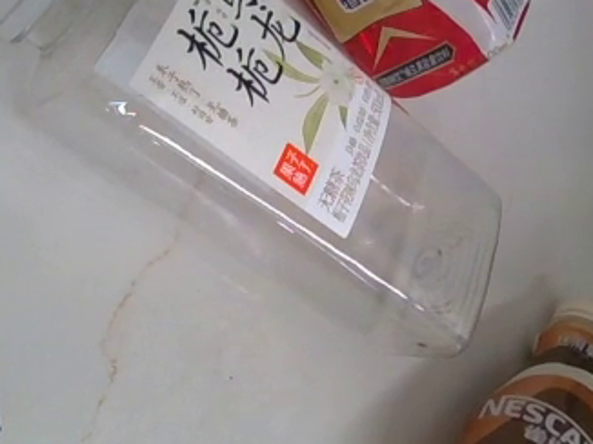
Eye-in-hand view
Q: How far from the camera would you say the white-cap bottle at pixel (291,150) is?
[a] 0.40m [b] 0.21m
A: b
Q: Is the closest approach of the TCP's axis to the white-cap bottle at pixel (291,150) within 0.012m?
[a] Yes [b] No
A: b
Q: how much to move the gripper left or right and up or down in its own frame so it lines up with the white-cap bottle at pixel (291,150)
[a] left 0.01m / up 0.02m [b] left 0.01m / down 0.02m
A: b
